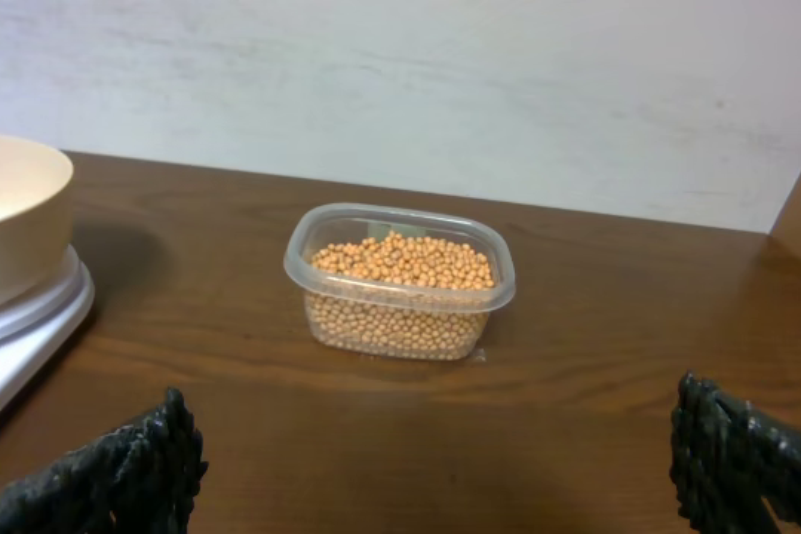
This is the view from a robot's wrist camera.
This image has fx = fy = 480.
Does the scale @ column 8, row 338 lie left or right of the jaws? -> Left
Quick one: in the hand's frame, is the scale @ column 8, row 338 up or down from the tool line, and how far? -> Down: 3.4 in
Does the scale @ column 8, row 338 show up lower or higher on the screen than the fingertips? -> Higher
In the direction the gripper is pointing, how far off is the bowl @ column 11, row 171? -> 10.1 in
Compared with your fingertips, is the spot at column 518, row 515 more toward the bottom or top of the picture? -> Bottom
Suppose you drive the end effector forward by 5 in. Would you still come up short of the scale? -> Yes
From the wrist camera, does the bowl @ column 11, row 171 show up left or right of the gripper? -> Left
